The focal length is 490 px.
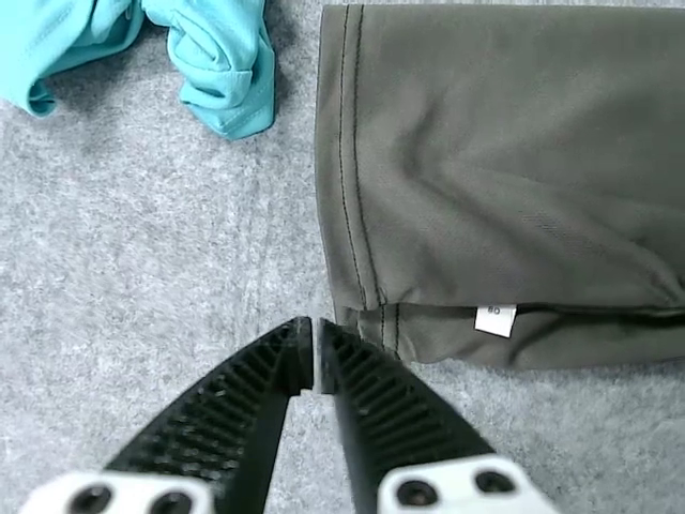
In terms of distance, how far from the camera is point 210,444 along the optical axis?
8.6cm

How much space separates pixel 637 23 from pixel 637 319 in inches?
5.04

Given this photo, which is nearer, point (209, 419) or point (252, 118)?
point (209, 419)

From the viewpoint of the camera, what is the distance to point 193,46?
0.663ft

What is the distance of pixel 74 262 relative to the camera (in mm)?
245

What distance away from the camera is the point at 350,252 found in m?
0.217

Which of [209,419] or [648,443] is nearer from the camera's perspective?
[209,419]

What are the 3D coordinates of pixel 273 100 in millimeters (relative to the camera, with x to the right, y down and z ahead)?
(-26, -71, 229)

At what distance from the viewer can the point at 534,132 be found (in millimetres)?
212

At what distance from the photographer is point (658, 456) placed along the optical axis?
0.650 ft

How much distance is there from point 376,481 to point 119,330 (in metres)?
0.195

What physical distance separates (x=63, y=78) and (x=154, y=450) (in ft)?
0.768

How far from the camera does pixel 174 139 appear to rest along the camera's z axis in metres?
0.241

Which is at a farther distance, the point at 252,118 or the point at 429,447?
the point at 252,118

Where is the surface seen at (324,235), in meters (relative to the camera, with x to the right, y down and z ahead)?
(-0.002, -0.007, 0.220)

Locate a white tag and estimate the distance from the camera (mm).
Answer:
[495, 319], 211 mm

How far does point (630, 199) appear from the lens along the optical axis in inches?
8.15
